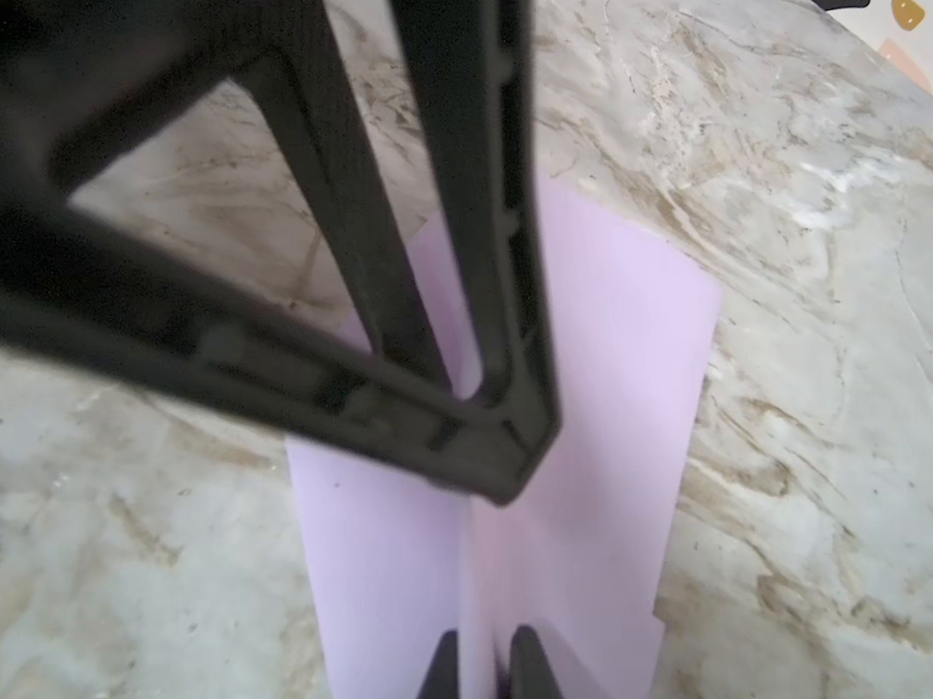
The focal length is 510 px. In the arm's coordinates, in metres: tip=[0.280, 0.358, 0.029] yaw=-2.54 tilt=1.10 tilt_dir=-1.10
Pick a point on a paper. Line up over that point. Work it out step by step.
Paper: pixel (426, 562)
Where the gripper would land: (482, 657)
Offset right in the image ≈ -0.011 m
Offset up in the image ≈ 0.018 m
Image right, in the arm's axes = (cos(yaw), sin(yaw)) = (cos(-2.54), sin(-2.54)) = (-0.824, -0.566)
Image up, in the arm's axes = (-sin(yaw), cos(yaw)) = (0.566, -0.824)
Move = offset right · image right + offset up · image up = -0.011 · (-0.824, -0.566) + 0.018 · (0.566, -0.824) = (0.019, -0.009) m
Target = tip + move = (0.280, 0.358) + (0.019, -0.009) = (0.299, 0.349) m
Length of the move = √(0.019² + (-0.009)²) = 0.021 m
Already lined up (within 0.02 m)? 0.021 ≥ 0.02, so no
